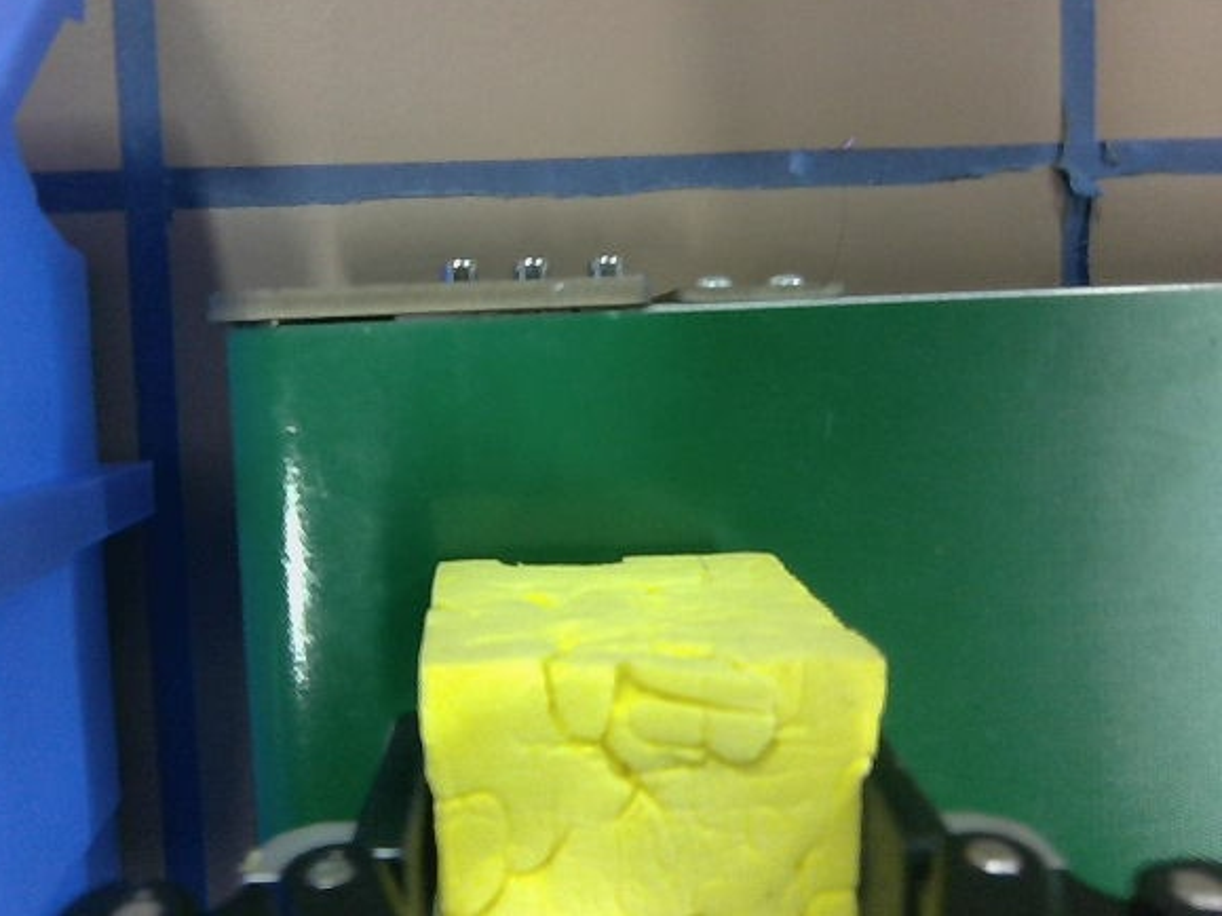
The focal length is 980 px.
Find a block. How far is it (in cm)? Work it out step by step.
Pixel: (651, 729)
Edge pixels: (421, 734), (879, 734)
Span in pixels = 879 − 421 = 458 px
Physical span ≈ 5.8 cm
Depth = focal length × physical span ÷ span in pixels = 980 × 5.8 ÷ 458 = 12.4 cm
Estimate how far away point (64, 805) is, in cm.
20.0
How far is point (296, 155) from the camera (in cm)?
23.9
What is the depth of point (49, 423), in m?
0.20
